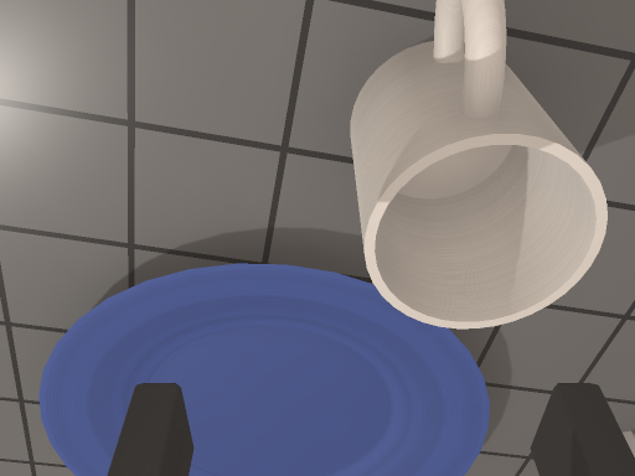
**What's the depth to the mug at (475, 202)?**
~22.5 cm

**what depth is the plate at (269, 377) at**
~30.0 cm

**Is point (375, 99) less than 12 cm away from where the picture was taken?**
no

